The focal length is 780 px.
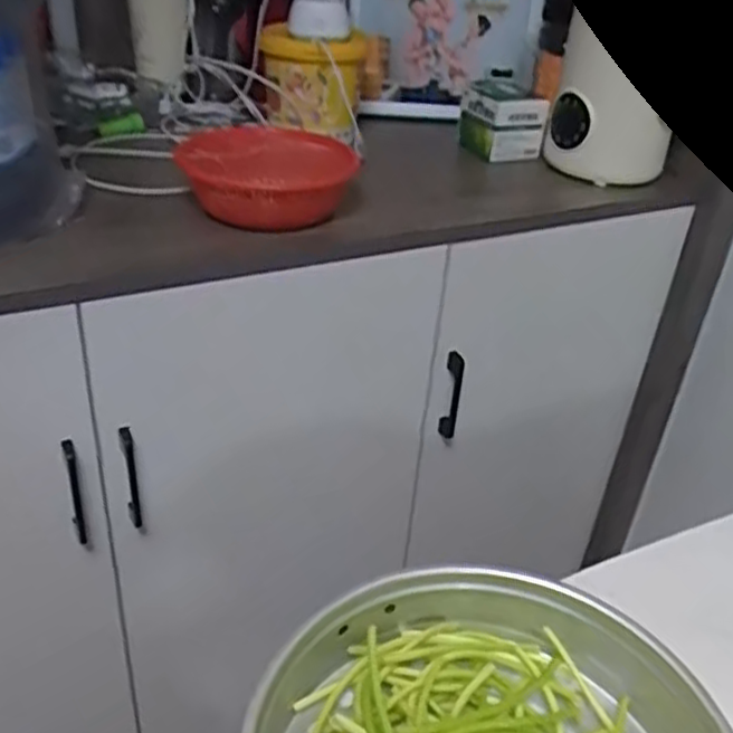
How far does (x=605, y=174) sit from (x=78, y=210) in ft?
1.992

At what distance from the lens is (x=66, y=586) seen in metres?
0.828

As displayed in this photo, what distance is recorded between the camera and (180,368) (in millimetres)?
719

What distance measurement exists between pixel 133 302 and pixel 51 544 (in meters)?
0.276

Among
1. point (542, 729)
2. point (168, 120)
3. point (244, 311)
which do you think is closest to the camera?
point (542, 729)

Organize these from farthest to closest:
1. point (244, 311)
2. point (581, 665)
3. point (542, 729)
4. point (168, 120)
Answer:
point (168, 120), point (244, 311), point (581, 665), point (542, 729)

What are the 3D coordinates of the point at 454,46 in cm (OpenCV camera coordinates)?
(12.6, -46.1, 111.7)

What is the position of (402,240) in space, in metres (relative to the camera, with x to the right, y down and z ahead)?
(0.038, -0.130, 0.804)

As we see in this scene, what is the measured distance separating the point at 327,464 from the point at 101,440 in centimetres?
27.5

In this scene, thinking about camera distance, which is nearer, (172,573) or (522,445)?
(172,573)

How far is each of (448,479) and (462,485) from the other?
0.104 feet

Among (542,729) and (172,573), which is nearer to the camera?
(542,729)

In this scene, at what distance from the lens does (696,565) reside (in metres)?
0.619

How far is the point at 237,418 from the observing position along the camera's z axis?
2.587 feet

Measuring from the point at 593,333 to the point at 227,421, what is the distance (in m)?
0.516

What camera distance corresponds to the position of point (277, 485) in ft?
2.893

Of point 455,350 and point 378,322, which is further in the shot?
point 455,350

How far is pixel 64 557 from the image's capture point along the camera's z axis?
79.7 centimetres

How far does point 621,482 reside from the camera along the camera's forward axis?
1223 mm

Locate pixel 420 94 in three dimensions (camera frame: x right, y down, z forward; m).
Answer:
(0.079, -0.398, 1.136)

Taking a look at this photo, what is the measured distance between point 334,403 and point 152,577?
29.2 cm

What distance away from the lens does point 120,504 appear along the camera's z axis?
78.7 centimetres

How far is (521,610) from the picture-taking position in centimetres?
53.0
